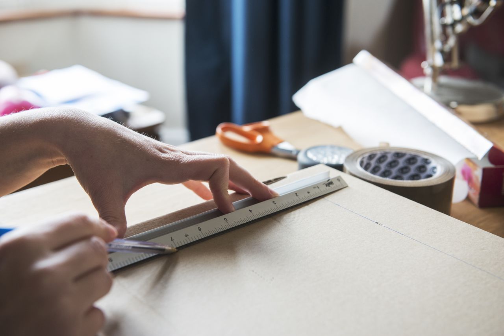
> How much length does the roll of packing tape at (x=406, y=174) have? A rough figure will do. Tell me briefly.
Best guess, 4 inches.
> Camera distance of the roll of packing tape at (x=406, y=174)? A rough figure will do. Tell me briefly.
It's roughly 27 inches from the lens.
